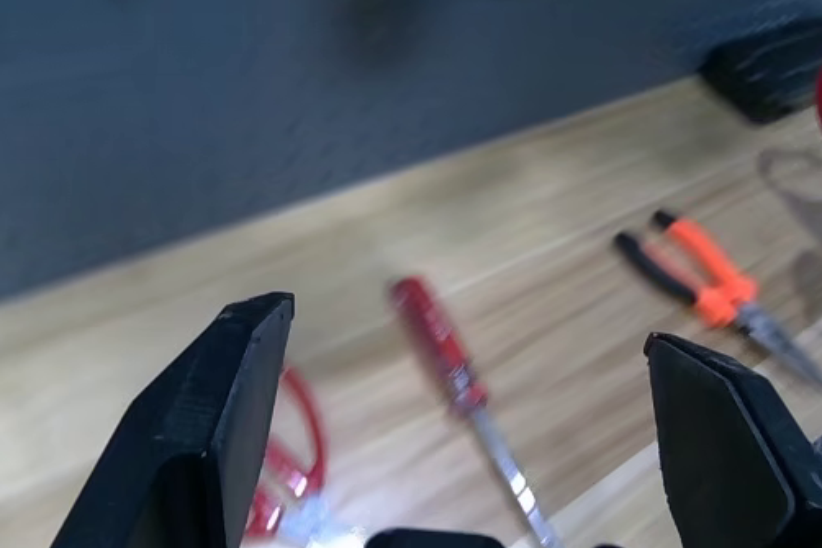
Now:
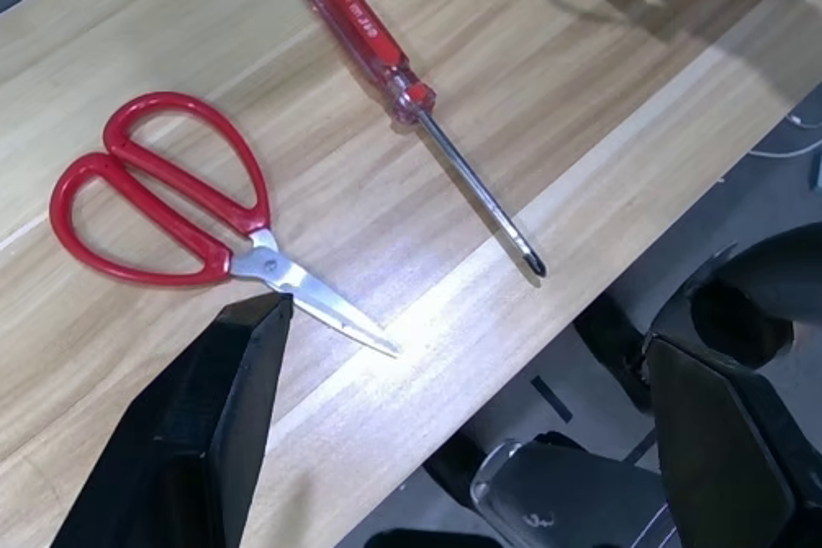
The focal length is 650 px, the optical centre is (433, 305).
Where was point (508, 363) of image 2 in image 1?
out of view
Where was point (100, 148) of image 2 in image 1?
hidden
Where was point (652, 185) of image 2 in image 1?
hidden
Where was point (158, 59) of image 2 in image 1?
hidden
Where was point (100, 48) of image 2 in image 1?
[206, 303]
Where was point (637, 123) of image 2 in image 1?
hidden
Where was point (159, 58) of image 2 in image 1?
hidden
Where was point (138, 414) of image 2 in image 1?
on the gripper
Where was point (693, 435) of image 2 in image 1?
on the gripper
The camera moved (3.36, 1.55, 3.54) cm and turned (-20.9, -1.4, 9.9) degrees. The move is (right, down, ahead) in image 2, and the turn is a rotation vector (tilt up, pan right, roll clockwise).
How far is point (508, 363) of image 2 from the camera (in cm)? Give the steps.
In image 1: out of view, so can't triangulate
Estimated depth ≈ 28.1 cm
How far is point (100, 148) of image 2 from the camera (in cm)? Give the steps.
In image 1: hidden, so can't triangulate
Estimated depth ≈ 30.7 cm
